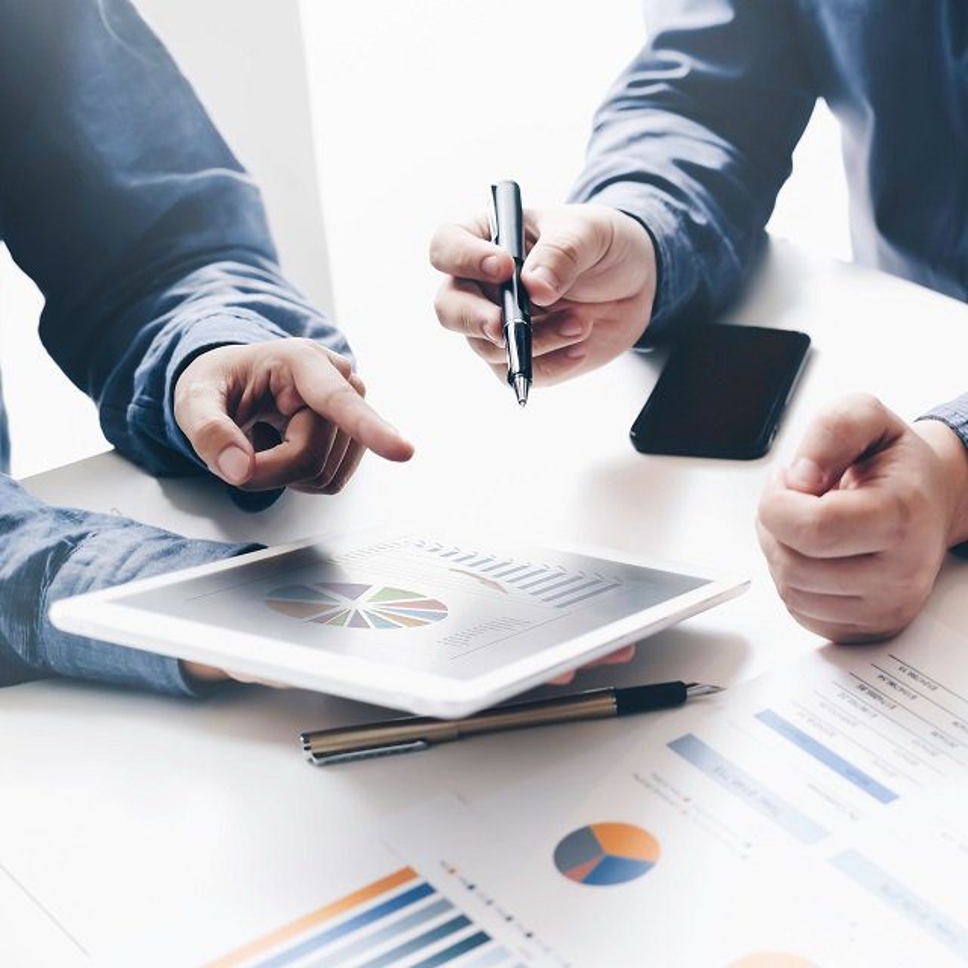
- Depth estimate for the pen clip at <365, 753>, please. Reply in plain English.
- Its depth is about 62.6 centimeters.
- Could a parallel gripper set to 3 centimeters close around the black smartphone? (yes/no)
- no
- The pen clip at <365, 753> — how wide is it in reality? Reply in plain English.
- I'd say 0.4 centimeters.
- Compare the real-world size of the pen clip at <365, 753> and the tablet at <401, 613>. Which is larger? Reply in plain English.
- The tablet, at its longest.
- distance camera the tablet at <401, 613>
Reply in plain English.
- I'd say 64.9 centimeters.
